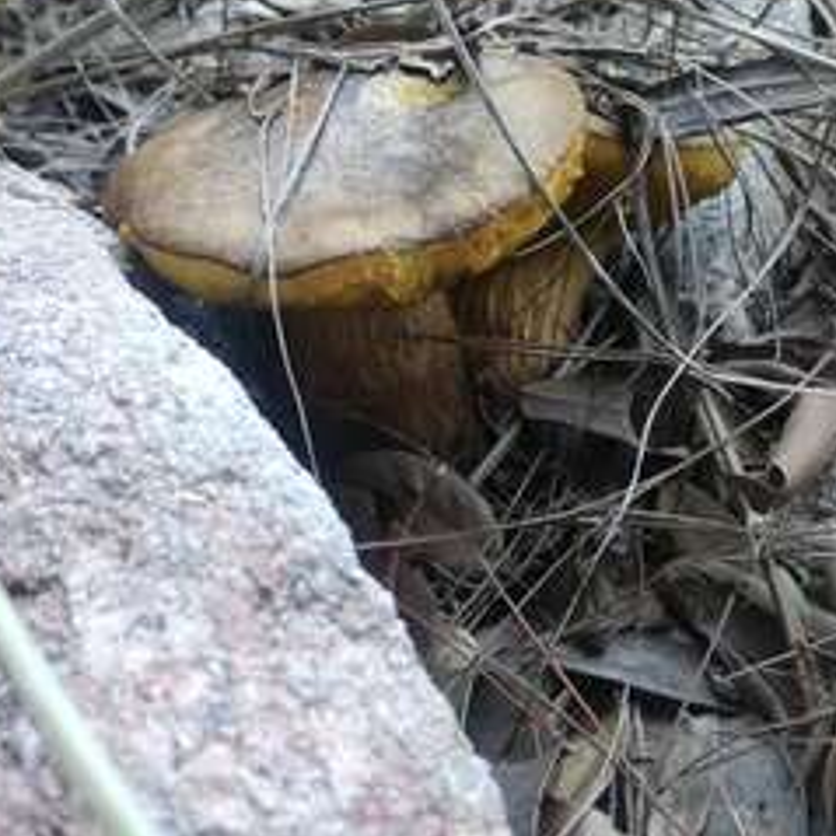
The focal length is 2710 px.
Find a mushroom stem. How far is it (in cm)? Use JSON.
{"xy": [386, 369], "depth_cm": 51.8}
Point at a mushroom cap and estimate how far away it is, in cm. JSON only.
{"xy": [351, 187], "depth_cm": 47.7}
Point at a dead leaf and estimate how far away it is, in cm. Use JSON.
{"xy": [736, 827], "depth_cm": 45.2}
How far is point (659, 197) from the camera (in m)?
0.533
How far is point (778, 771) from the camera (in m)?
0.460
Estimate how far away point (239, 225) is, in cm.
47.5
